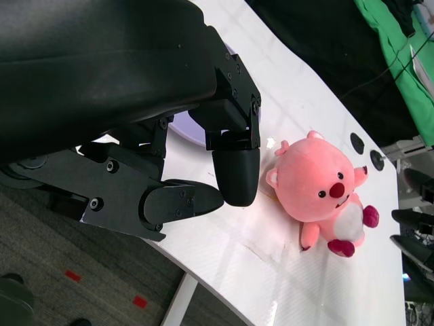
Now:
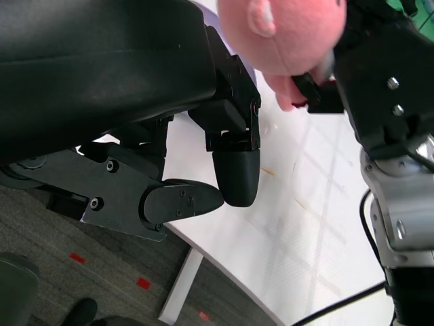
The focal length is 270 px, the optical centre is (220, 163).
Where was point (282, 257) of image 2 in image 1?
[286, 287]
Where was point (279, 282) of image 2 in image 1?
[284, 314]
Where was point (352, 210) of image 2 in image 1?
hidden
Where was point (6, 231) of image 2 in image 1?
[0, 248]
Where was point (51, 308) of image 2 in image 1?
out of view
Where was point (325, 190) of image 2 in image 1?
hidden
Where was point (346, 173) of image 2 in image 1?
hidden
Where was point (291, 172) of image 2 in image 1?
hidden
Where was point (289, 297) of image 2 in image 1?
out of view
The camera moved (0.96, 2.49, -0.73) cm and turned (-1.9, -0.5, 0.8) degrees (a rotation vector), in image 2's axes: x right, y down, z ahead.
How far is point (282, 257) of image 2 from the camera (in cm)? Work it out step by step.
In image 1: (286, 287)
Lens distortion: small
Without the rotation = (286, 287) rotated by (1.9, 0.5, -0.8) degrees = (289, 276)
Parallax in y = 276 - 257 = 19 px
Pixels from centre = 276 - 163 = 113 px
Depth = (focal length × move down - pixels from centre × move ahead) / parallax = (270 × 2.49 - 113 × (-0.73)) / 19 = (672.3 - (-82.49)) / 19 = 754.79 / 19 = 39.7 cm
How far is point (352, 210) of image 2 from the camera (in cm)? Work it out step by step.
In image 1: hidden, so can't triangulate
Estimated depth ≈ 54.5 cm
